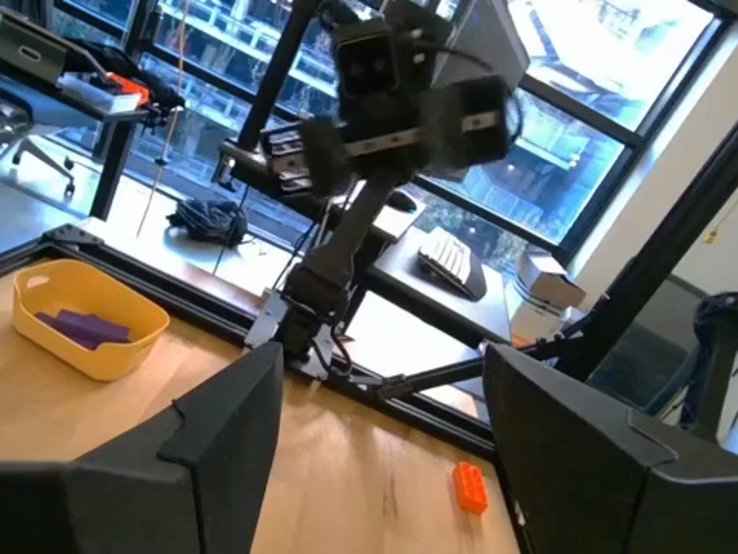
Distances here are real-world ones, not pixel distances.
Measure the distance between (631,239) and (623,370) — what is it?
102.7cm

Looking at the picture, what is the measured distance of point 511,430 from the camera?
9.1 centimetres

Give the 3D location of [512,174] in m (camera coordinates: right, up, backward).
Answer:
(0.965, 0.691, -3.430)

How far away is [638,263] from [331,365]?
0.43 m

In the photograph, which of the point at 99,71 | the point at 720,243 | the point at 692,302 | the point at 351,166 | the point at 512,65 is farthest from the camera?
the point at 720,243

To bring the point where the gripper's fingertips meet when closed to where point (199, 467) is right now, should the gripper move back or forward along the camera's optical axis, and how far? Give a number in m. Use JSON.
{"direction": "back", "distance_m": 0.051}

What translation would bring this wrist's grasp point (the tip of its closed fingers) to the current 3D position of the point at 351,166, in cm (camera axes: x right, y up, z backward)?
(-2.0, 12.0, -34.4)

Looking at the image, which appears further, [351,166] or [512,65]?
[512,65]

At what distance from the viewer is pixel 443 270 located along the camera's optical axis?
1226mm

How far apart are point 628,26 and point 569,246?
1.39 meters

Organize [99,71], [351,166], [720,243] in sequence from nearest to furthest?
[351,166] < [99,71] < [720,243]

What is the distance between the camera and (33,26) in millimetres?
1649

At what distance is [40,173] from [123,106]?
146.1cm

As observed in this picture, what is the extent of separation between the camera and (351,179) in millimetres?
457

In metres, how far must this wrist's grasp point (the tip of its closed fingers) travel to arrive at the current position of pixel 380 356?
0.78

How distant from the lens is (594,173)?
3419 millimetres

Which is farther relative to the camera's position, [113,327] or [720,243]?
[720,243]

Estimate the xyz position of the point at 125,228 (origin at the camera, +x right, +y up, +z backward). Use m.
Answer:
(-1.347, 0.267, -2.656)

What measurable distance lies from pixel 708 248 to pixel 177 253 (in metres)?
2.85

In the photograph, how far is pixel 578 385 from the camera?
0.09 m

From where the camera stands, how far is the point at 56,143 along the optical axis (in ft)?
10.29

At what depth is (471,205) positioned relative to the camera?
3.49 meters

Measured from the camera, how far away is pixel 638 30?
3133 millimetres

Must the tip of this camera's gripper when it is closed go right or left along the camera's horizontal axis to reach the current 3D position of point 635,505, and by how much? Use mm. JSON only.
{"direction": "right", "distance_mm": 28}

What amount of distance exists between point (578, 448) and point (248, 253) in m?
3.20

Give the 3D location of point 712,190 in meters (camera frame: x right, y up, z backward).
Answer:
(0.402, 0.102, -0.604)
